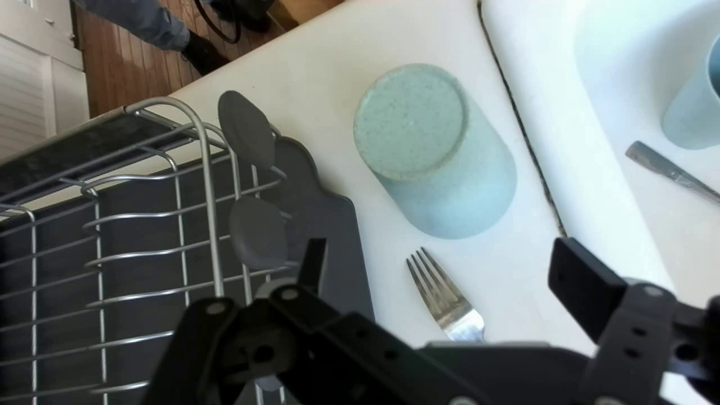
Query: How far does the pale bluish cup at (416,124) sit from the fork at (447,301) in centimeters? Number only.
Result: 16.3
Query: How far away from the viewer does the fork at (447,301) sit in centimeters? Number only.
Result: 29.3
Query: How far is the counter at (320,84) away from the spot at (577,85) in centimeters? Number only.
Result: 19.8
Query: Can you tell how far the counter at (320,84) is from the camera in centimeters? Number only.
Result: 35.4
